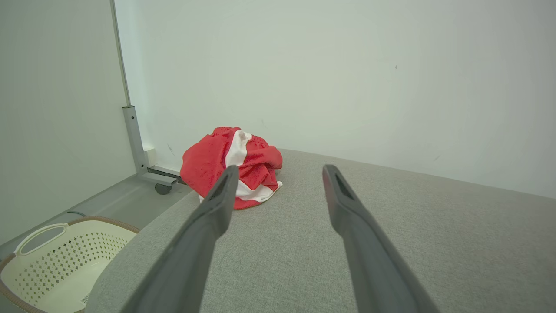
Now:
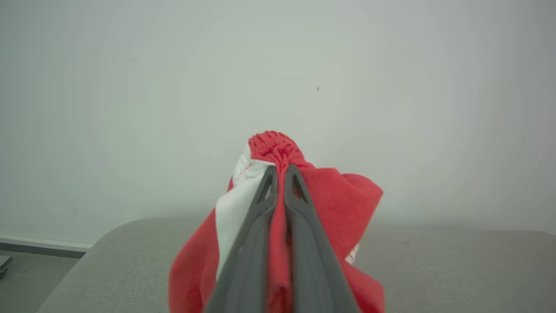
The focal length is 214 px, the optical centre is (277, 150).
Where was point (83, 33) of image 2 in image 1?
[246, 47]
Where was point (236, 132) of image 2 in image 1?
[331, 102]
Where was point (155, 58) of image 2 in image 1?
[284, 57]
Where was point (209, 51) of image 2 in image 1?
[317, 49]
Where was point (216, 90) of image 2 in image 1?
[319, 74]
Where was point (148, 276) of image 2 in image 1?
[285, 163]
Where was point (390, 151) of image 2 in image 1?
[459, 112]
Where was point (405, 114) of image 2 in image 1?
[468, 79]
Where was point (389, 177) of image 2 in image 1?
[460, 135]
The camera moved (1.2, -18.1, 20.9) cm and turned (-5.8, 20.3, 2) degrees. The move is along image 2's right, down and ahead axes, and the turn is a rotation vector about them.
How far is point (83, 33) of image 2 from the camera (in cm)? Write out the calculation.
Match in image 1: (246, 47)
Lens distortion: too large to triangulate
Depth ~ 37.0 cm
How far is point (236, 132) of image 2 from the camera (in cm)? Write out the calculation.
Match in image 1: (331, 102)
Lens distortion: small
Without the rotation = (331, 102) rotated by (5.8, -20.3, -2) degrees = (252, 79)
Parallax in y = 79 - 132 = -53 px
Pixels from centre = 79 - 150 = -71 px
Depth = (focal length * move down - pixels from centre * move ahead) / parallax = (214 * (-18.1) - (-71) * 20.9) / (-53) = (-3873.4 - (-1483.9)) / (-53) = -2389.5 / (-53) = 45.1 cm
